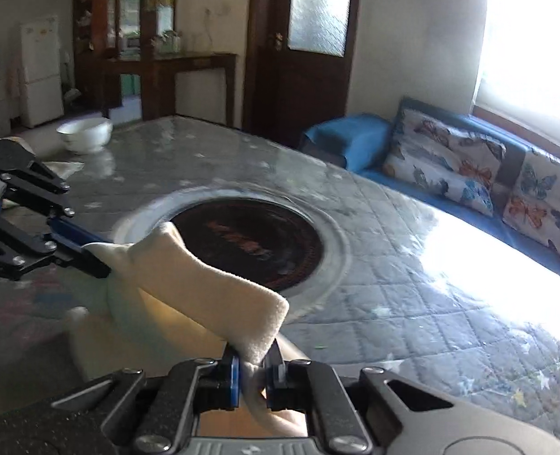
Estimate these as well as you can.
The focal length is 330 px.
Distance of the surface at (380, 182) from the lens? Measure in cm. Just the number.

150.7

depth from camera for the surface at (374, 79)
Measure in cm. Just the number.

191.9

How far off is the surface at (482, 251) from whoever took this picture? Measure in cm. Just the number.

50.8

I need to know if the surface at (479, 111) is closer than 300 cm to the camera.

Yes.

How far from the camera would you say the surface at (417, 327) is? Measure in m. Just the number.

0.350

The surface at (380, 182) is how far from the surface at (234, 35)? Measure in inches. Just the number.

68.6

